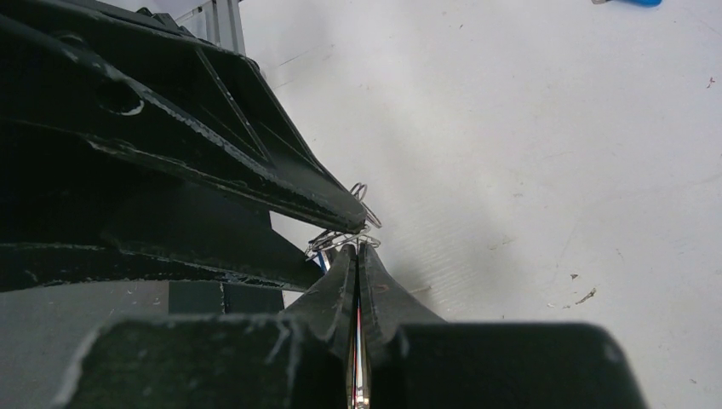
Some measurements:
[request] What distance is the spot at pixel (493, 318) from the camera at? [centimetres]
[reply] Approx. 27.2 cm.
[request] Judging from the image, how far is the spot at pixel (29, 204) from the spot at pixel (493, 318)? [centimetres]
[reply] Approx. 26.9 cm.
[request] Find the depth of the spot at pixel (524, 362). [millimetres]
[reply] Approx. 31 mm.
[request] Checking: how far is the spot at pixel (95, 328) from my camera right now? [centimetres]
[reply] Approx. 39.6 cm.
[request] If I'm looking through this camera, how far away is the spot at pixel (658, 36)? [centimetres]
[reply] Approx. 33.4 cm.
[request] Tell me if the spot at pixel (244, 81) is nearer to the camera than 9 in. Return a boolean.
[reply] True
